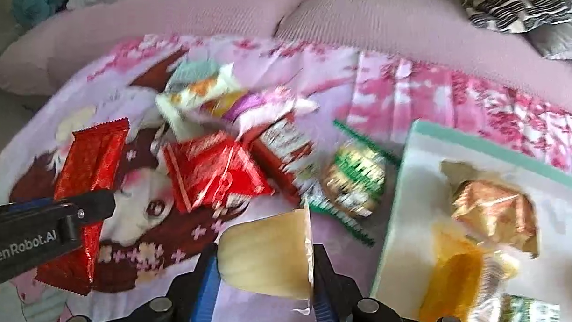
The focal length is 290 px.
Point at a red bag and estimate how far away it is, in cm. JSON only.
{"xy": [216, 178], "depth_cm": 19.6}
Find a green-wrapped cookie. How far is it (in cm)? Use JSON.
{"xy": [354, 180], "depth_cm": 19.1}
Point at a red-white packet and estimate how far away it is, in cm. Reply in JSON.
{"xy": [284, 150], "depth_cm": 22.5}
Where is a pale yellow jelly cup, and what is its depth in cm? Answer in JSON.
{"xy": [267, 255], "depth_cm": 10.4}
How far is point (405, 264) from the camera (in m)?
0.175
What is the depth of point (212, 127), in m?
0.238
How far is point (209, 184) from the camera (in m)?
0.193
